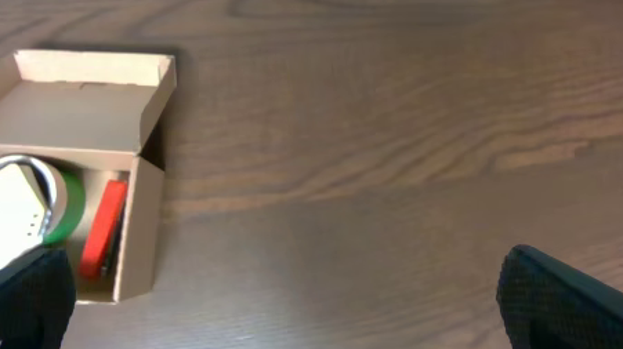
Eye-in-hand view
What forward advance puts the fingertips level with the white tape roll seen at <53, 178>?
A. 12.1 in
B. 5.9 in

A

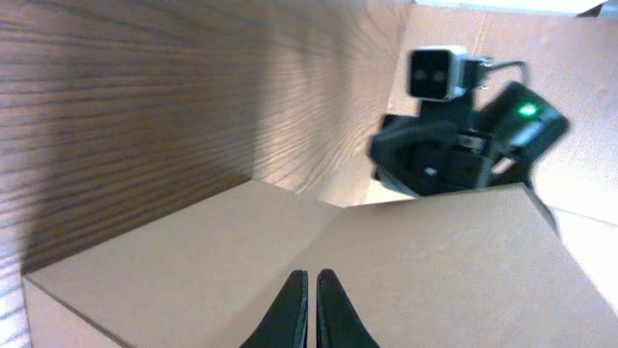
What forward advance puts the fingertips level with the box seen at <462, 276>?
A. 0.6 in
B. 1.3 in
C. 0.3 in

B

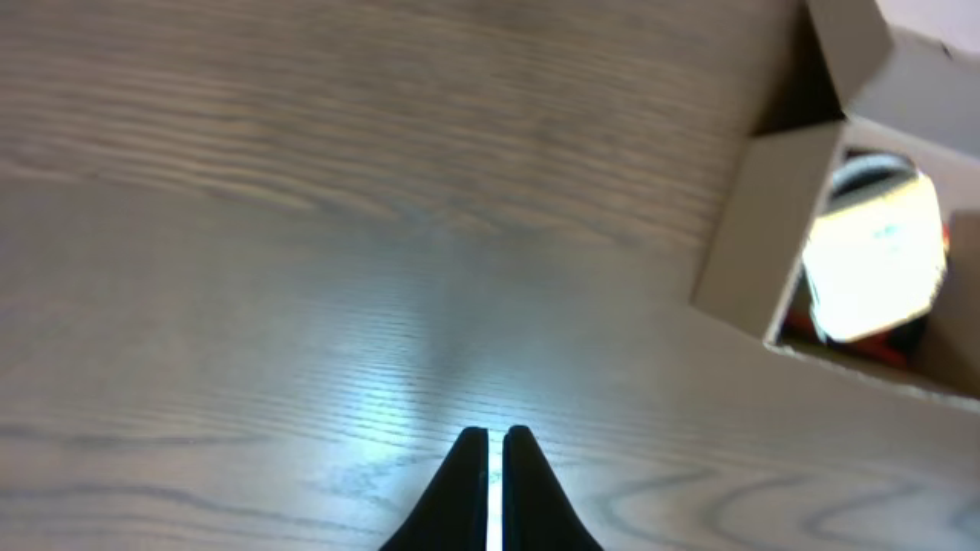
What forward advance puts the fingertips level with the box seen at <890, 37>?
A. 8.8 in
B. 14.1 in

A

